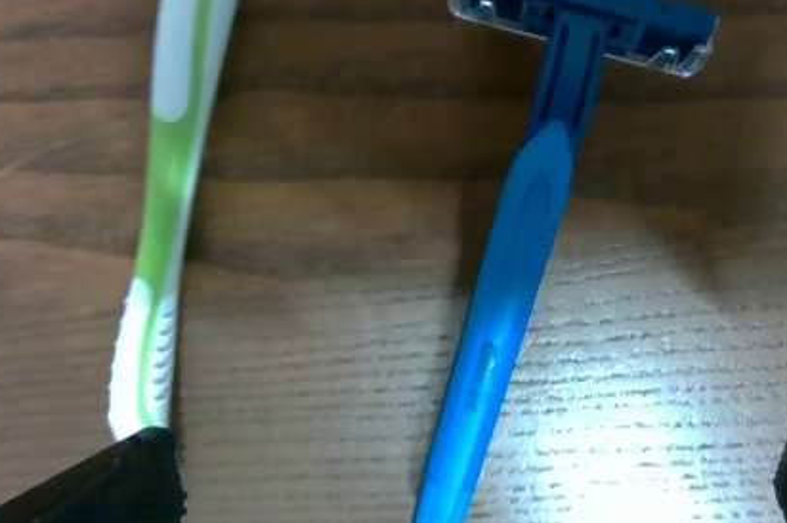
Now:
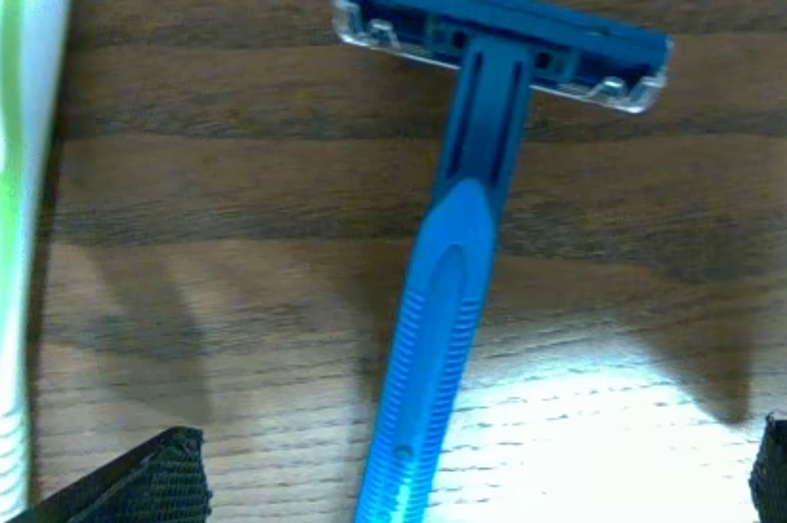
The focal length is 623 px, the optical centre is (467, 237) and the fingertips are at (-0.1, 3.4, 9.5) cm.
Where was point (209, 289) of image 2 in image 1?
[330, 221]
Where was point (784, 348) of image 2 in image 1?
out of view
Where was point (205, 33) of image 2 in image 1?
[341, 10]
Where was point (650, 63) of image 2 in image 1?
[701, 34]
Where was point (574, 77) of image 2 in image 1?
[638, 46]
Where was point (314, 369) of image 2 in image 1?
[410, 290]
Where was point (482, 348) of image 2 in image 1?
[551, 276]
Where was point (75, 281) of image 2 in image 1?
[224, 212]
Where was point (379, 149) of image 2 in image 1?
[474, 106]
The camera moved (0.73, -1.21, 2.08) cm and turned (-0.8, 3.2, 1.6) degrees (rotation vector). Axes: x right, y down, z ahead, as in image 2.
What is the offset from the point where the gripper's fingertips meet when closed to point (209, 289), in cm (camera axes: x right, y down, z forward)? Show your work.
In image 1: (330, 221)
Lens distortion: small
Corrected for the turn = (330, 221) rotated by (0.8, -3.2, -1.6) degrees = (292, 216)
Disparity in x = 292 - 209 = 83 px
Pixels from centre = 292 - 467 = -175 px
Depth = (focal length · move right - pixels from centre · move ahead) / disparity = (623 · 0.73 - (-175) · 2.08) / 83 = (454.79 - (-364)) / 83 = 818.79 / 83 = 9.9 cm
Right of the camera = (x - centre x) · depth / focal length = (209 - 467) · 9.9 / 623 = -4.1 cm
Down from the camera = (y - centre y) · depth / focal length = (289 - 237) · 9.9 / 623 = 0.8 cm
From the fingertips = (right, down, depth) - fingertips = (-4.1, 0.8, 9.9) - (-0.1, 3.4, 9.5) = (-4.0, -2.6, 0.4) cm
Would closing now pinch that exact spot? no
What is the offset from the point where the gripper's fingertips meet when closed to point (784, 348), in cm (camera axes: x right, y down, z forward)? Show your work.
In image 1: out of view, so can't triangulate
Estimated depth ≈ 9.8 cm
Right of the camera = (x - centre x) · depth / focal length = (784 - 467) · 9.8 / 623 = 5.0 cm
Down from the camera = (y - centre y) · depth / focal length = (348 - 237) · 9.8 / 623 = 1.7 cm
From the fingertips = (right, down, depth) - fingertips = (5.0, 1.7, 9.8) - (-0.1, 3.4, 9.5) = (5.1, -1.7, 0.3) cm
Would closing now pinch that exact spot? no
